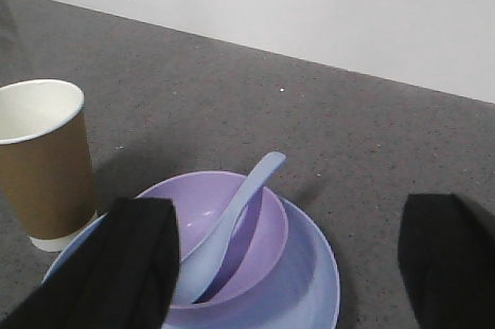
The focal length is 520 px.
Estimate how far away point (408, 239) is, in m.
0.107
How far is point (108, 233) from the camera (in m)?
0.096
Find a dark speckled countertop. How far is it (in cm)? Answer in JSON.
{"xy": [425, 142], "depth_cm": 58.5}
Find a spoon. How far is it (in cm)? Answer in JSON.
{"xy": [229, 221], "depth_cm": 42.8}
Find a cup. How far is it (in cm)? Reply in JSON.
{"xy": [33, 159], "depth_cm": 39.9}
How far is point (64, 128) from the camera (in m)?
0.405
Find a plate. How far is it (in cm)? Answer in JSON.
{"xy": [315, 286], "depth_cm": 41.3}
